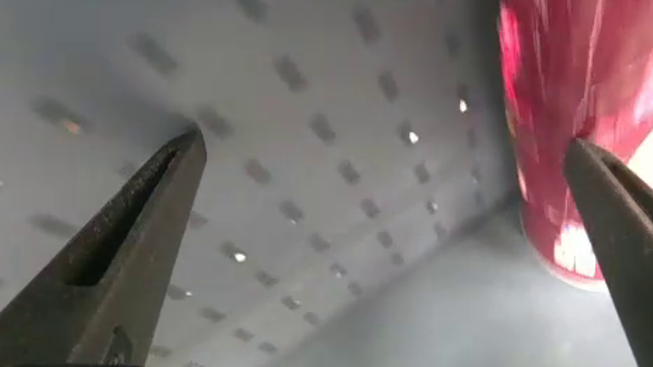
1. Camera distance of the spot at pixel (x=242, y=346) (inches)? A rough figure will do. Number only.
8
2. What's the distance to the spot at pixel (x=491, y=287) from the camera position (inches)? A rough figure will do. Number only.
9
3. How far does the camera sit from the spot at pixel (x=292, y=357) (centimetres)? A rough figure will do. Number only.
23
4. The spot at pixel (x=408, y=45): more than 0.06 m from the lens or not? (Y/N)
Y.
